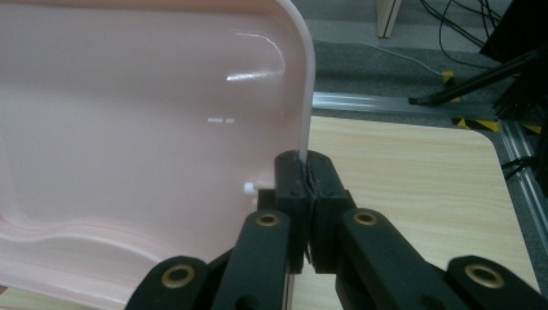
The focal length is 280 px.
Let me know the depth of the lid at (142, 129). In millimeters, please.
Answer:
About 180 millimeters
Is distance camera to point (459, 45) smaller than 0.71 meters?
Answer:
No
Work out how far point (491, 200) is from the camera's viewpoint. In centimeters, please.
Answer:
About 30.3 centimeters
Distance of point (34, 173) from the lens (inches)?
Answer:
About 7.6 inches
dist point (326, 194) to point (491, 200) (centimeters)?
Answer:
About 31.9 centimeters
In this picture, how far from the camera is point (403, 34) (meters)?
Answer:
About 1.437 meters
